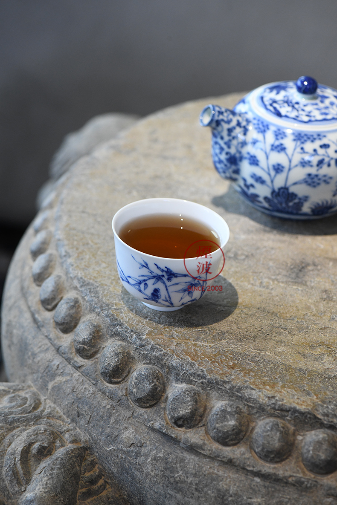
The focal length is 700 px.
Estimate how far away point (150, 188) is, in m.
0.537
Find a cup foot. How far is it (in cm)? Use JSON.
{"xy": [162, 308], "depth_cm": 41.4}
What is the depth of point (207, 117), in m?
0.486
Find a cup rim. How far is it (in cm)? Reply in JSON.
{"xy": [166, 199], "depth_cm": 41.8}
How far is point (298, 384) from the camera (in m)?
0.380
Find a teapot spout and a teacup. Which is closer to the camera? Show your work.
Teapot spout: at (226, 139), depth ~ 48.7 cm
Teacup: at (168, 270), depth ~ 37.7 cm
Compare the depths: 37.7 < 48.7
Closer: teacup
